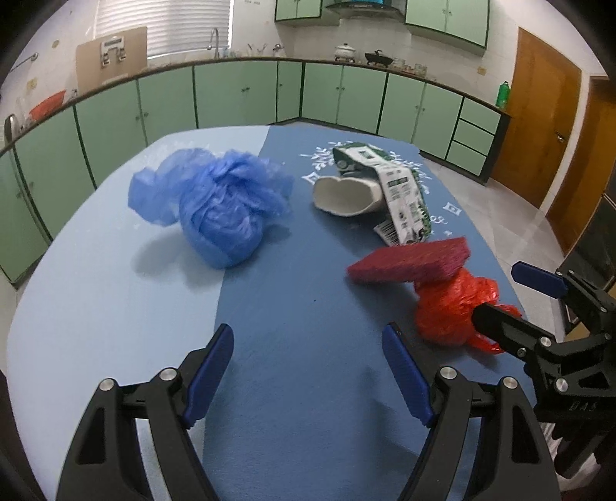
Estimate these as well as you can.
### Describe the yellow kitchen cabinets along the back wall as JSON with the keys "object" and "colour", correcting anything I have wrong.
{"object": "kitchen cabinets", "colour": "green"}

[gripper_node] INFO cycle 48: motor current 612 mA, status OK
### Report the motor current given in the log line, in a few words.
612 mA

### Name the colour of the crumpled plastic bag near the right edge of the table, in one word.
Red

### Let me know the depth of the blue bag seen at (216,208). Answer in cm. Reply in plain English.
Maybe 15.0 centimetres.

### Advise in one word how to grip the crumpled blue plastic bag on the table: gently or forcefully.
Gently

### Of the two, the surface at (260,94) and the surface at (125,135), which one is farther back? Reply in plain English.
The surface at (260,94), by depth.

